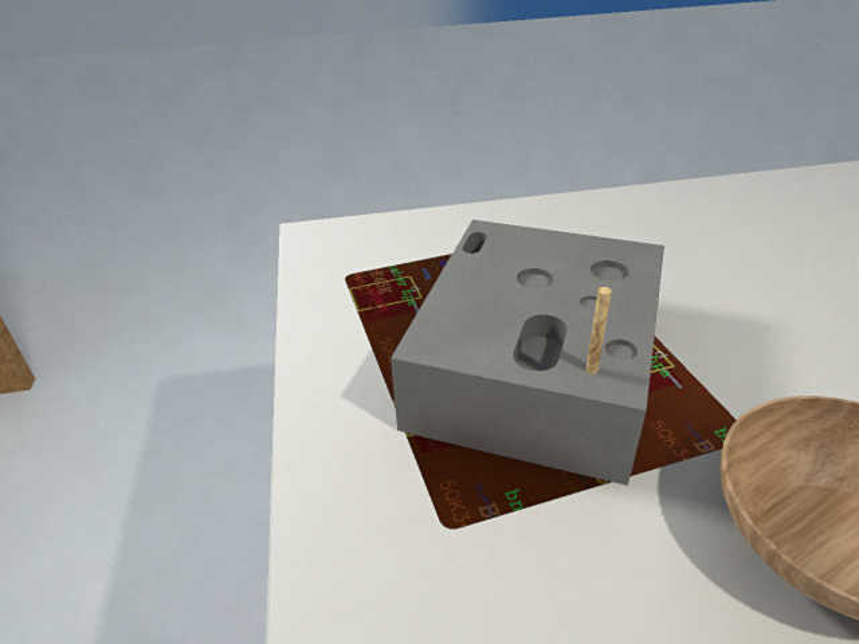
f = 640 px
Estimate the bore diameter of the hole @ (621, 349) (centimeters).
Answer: 2.2 centimeters
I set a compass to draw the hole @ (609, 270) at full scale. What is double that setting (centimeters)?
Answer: 3.0 centimeters
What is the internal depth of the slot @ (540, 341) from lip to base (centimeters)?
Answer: 2.1 centimeters
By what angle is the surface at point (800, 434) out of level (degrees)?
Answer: 54 deg
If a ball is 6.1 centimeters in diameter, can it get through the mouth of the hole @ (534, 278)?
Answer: No
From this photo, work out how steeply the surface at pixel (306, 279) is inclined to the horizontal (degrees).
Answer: 0 deg
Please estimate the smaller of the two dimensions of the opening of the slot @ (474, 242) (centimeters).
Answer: 1.6 centimeters
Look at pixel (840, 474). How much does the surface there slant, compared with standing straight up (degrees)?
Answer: 53 deg
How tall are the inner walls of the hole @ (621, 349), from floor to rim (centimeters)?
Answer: 0.5 centimeters
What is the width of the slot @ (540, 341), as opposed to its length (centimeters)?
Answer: 3.1 centimeters
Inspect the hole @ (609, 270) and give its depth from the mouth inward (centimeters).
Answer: 0.6 centimeters
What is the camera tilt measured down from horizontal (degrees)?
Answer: 38 deg
